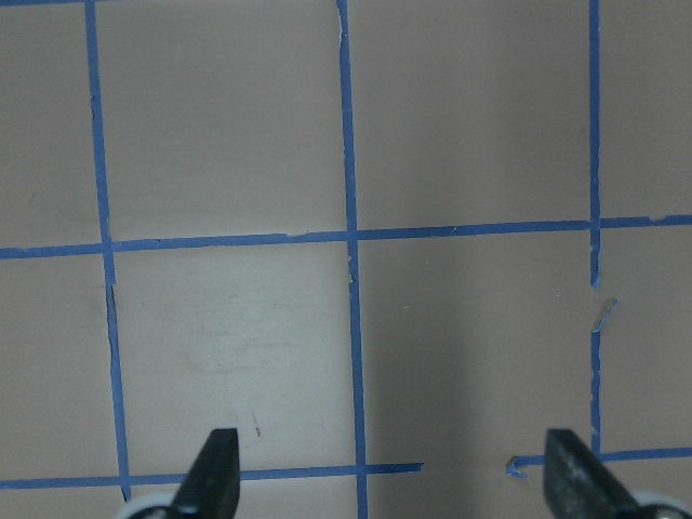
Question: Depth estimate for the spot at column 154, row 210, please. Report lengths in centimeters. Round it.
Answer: About 49 cm.

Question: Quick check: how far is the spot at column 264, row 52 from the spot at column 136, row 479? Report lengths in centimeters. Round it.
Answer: About 45 cm.

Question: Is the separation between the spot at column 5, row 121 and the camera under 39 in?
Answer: Yes.

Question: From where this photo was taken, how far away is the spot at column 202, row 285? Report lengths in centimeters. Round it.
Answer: About 50 cm.

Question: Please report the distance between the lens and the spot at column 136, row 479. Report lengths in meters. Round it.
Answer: About 0.51 m.

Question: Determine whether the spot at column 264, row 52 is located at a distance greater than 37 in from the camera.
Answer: No.

